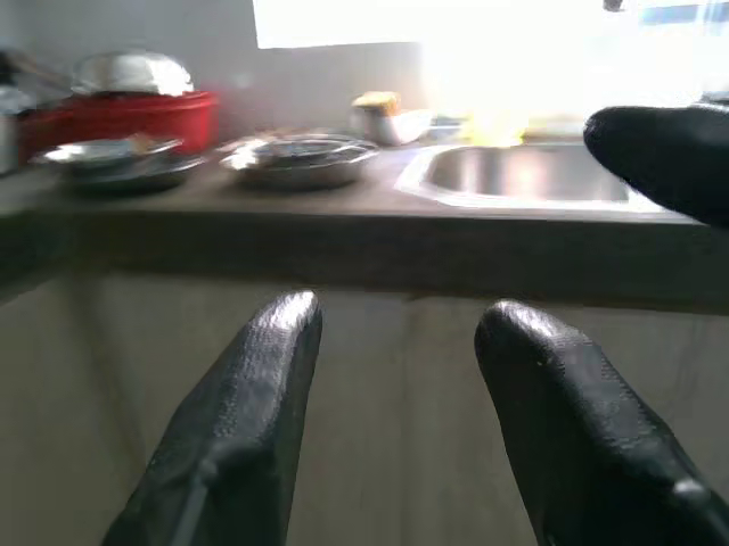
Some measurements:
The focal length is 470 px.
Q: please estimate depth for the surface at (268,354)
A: 0.070 metres
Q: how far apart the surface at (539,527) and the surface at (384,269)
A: 0.406 metres
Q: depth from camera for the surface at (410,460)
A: 0.608 metres
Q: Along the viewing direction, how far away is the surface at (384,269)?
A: 0.477 metres
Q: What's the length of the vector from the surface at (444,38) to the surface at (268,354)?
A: 0.949 metres
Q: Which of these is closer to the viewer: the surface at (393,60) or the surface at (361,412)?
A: the surface at (361,412)
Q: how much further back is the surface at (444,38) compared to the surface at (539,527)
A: 0.811 metres
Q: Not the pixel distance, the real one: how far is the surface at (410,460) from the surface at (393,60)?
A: 0.737 metres
